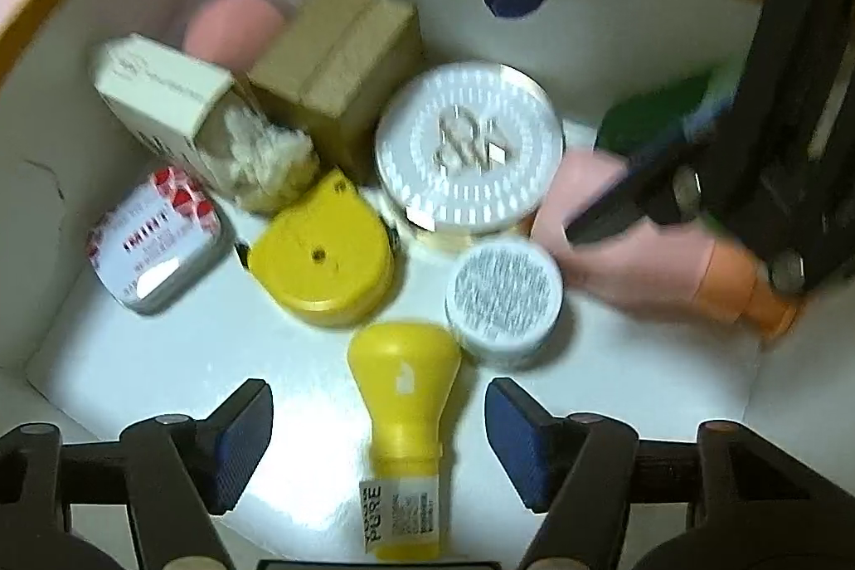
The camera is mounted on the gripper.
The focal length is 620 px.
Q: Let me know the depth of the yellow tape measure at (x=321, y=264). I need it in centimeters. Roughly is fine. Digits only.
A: 23
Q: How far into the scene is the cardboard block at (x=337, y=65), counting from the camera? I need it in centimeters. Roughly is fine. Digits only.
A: 22
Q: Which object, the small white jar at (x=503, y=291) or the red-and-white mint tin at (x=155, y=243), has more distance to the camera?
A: red-and-white mint tin
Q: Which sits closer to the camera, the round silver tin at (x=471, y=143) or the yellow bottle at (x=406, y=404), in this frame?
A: yellow bottle
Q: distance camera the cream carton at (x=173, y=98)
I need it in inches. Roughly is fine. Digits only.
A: 8
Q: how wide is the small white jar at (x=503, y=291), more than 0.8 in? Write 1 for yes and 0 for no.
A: 1
